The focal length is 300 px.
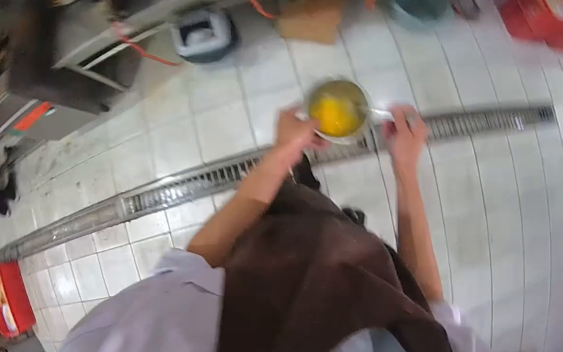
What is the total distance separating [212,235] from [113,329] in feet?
0.878

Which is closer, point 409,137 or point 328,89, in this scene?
point 409,137

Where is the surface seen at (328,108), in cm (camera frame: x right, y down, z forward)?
(9.2, -13.8, 58.6)

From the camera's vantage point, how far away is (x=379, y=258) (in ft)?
0.927

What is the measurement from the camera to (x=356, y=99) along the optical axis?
0.569m

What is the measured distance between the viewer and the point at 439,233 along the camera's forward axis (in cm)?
144.8

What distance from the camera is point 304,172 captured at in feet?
5.056

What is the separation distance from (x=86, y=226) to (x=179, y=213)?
0.740 metres

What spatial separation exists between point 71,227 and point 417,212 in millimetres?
2099

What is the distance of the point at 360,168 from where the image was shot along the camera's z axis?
1.528 m

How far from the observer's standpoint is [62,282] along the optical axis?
64.04 inches

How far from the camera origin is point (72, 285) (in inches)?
64.62

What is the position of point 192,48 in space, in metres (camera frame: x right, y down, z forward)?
(-0.430, -0.635, 1.307)

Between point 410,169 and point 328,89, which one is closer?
point 410,169

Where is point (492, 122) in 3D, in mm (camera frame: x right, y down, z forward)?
(1273, -393, 1463)

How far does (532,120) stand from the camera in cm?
142.7

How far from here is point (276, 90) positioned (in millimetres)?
1583

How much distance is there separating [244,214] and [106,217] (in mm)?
1621

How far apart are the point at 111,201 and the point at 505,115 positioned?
2537mm

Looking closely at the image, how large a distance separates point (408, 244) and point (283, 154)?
0.838 ft
